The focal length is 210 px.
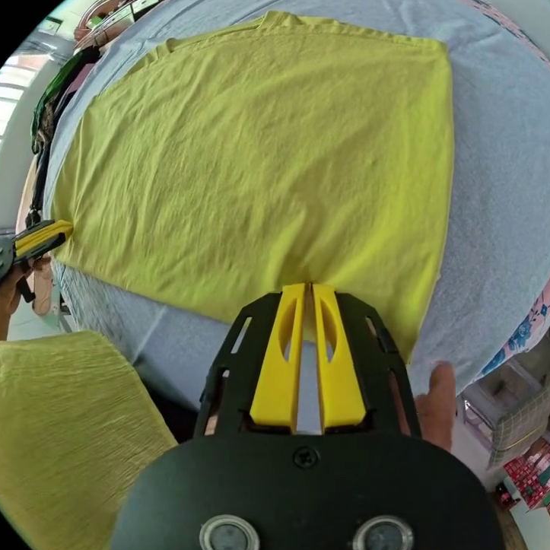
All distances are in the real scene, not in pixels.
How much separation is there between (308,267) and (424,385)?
19.4 centimetres

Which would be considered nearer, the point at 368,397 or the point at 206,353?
the point at 368,397

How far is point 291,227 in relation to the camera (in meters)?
0.205

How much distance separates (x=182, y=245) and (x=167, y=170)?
0.110 m

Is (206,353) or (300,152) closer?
(300,152)

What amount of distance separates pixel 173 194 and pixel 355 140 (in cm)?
22.0

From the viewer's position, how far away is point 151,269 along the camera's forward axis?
26.2 cm

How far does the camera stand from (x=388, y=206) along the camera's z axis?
175 millimetres

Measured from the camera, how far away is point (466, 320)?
0.168 meters

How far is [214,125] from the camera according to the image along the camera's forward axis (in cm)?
22.6

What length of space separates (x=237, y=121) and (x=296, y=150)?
86mm

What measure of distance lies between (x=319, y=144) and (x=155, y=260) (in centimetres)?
23.6

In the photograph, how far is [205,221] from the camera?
9.30 inches

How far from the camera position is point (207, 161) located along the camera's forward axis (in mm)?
231

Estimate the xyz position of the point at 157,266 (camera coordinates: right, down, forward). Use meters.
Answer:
(-0.153, -0.013, 0.259)

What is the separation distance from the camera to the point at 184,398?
0.275 m

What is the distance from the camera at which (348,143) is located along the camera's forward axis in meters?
0.185

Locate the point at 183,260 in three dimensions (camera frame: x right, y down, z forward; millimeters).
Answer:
(-109, -19, 246)

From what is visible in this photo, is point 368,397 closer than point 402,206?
Yes

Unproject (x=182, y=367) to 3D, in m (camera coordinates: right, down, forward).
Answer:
(-0.133, 0.122, 0.266)

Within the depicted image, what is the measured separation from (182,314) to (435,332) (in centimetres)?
29.8
